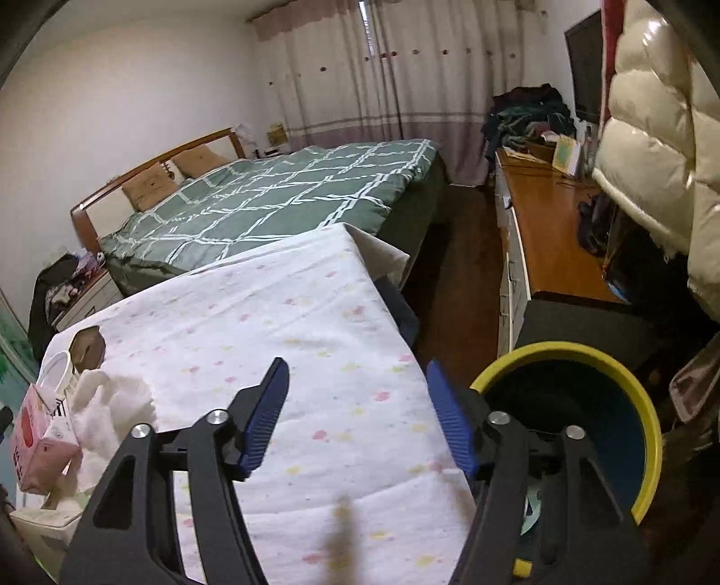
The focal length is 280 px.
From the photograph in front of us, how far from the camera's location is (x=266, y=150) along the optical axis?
9.723 feet

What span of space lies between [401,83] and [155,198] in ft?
8.19

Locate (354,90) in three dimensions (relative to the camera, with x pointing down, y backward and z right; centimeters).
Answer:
(-215.3, -234.5, -3.1)

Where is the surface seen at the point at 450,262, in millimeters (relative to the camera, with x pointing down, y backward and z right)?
(-202, -1653, 580)

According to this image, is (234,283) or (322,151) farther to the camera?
(322,151)

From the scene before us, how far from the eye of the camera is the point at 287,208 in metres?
1.03

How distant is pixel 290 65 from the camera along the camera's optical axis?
2.30 m

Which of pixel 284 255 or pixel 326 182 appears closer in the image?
pixel 284 255

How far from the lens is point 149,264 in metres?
1.04

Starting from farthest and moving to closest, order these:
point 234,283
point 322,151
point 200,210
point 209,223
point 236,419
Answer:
point 322,151, point 200,210, point 209,223, point 234,283, point 236,419

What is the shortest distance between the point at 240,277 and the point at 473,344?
109.9cm

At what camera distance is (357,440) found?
15.9 cm

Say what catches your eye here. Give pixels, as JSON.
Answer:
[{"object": "bin", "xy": [639, 396]}]

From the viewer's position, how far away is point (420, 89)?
6.949 feet

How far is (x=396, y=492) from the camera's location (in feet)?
0.42

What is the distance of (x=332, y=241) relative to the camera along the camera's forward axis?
327 millimetres

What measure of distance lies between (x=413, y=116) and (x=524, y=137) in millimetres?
1359

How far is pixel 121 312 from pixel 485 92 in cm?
294.3
